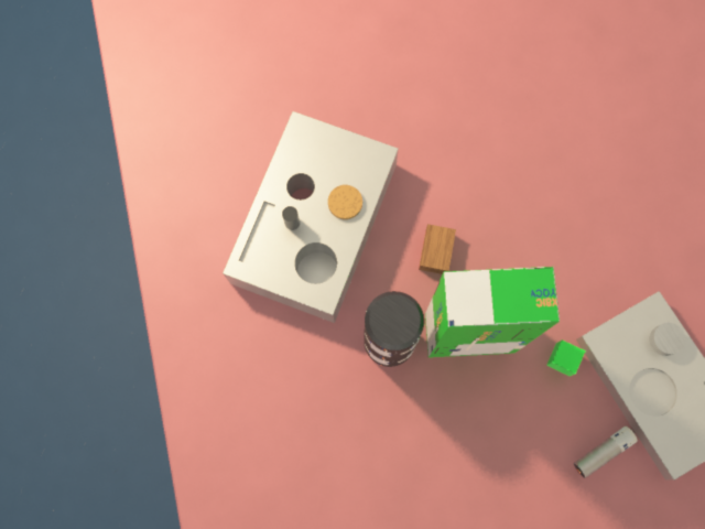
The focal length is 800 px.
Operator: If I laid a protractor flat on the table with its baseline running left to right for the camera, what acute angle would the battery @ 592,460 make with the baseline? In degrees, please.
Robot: 34
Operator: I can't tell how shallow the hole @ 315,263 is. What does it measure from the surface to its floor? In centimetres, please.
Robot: 3.9
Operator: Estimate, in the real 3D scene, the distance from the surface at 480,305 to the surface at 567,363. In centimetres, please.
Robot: 20.3
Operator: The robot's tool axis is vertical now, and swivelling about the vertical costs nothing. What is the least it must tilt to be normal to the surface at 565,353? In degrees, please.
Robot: 0
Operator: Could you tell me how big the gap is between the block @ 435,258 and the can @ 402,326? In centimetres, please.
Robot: 5.7
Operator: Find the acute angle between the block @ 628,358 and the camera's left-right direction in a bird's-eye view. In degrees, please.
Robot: 61
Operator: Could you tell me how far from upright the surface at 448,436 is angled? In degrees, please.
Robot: 90
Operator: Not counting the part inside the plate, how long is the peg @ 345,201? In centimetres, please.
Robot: 0.6
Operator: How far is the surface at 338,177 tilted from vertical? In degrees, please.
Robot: 90
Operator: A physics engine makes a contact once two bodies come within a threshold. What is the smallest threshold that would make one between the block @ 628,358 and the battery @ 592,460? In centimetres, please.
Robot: 0.6
